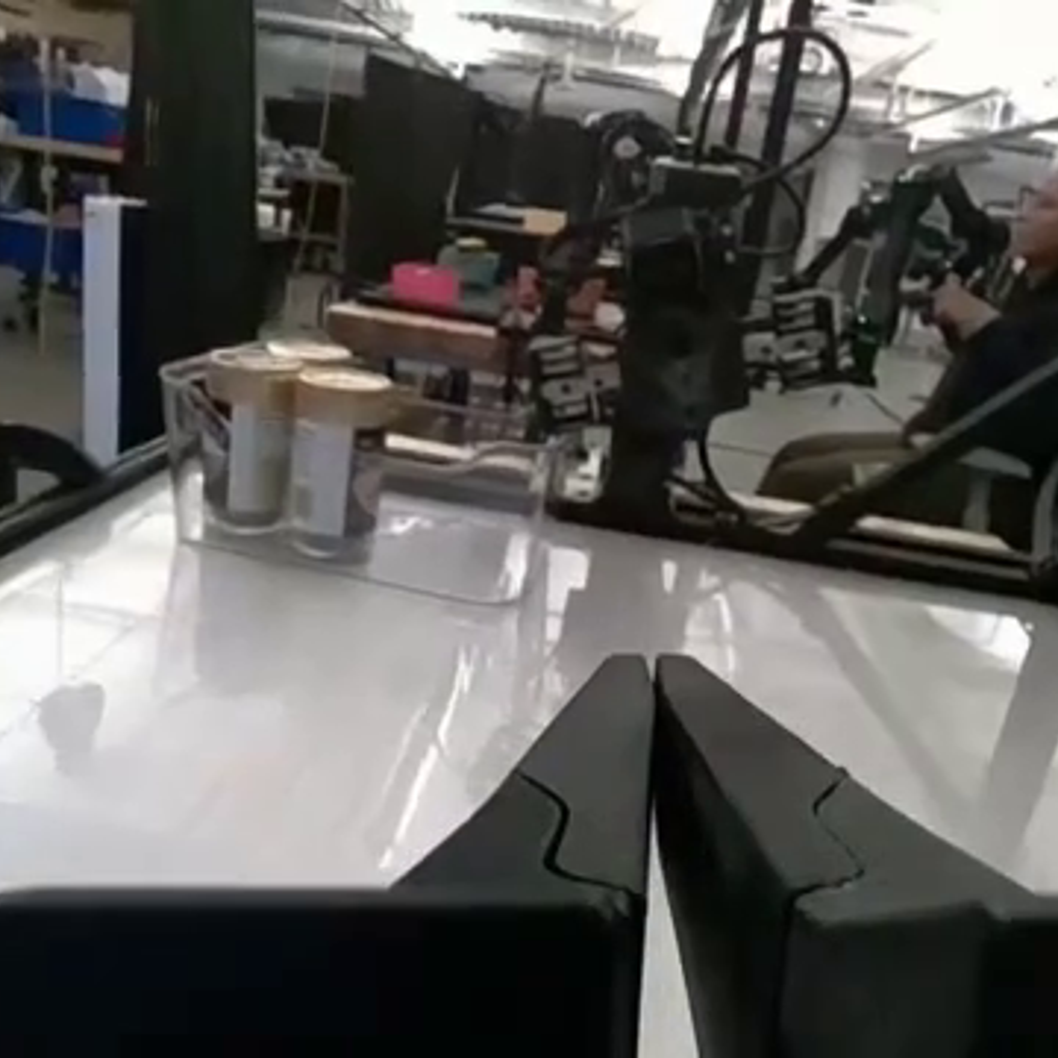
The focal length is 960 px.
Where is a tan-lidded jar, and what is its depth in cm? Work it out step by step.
Pixel: (345, 398)
Endpoints: (291, 458), (382, 466)
Size in the image = √((382 - 291)² + (466 - 458)²) = 91 px
Real size ≈ 5.8 cm
Depth = focal length · real size / size in the image = 960 · 5.8 / 91 = 61.2 cm
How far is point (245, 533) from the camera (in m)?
0.64
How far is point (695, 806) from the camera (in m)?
0.08
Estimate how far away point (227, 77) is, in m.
3.17
